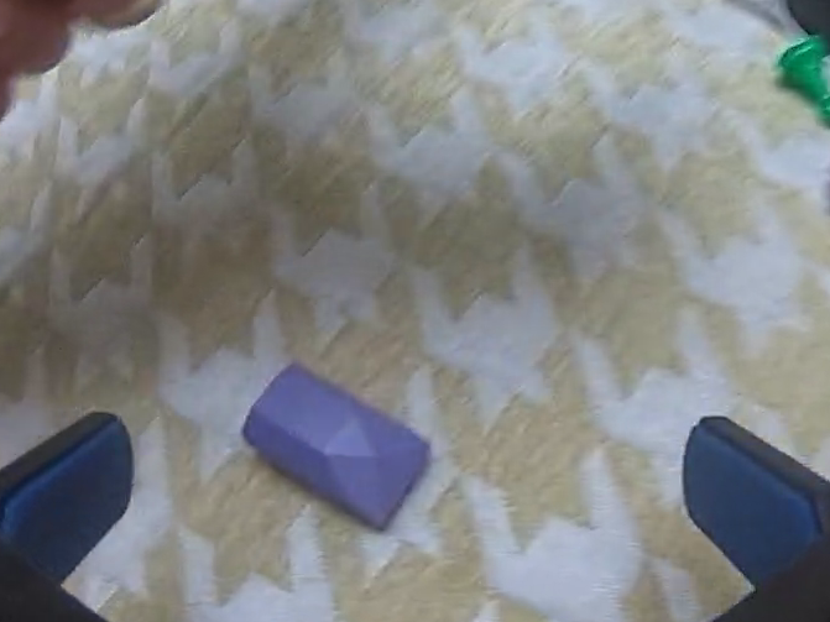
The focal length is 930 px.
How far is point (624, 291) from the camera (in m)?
0.224
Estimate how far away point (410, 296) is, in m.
0.231
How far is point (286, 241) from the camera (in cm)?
24.7
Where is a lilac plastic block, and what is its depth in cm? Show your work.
Position in the image: (337, 459)
Edges: (257, 399), (412, 491)
Size in the image = √((412 − 257)² + (491 − 399)²) = 180 px
True size ≈ 3.9 cm
Distance from the camera = focal length × true size / size in the image = 930 × 3.9 / 180 = 20.1 cm
